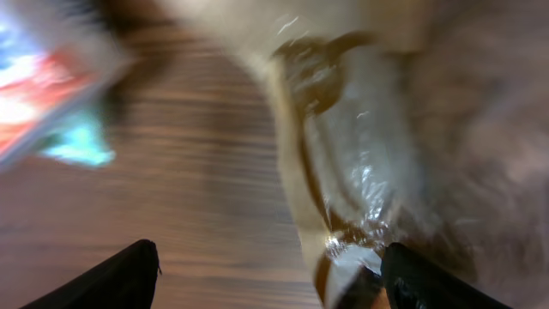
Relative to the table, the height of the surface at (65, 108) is 21 millimeters.
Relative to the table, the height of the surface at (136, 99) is 0 millimeters.
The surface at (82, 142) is 20 millimeters above the table.
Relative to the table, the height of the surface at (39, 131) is 24 millimeters.
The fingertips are 30 millimeters off the table.
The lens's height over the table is 92 millimeters.
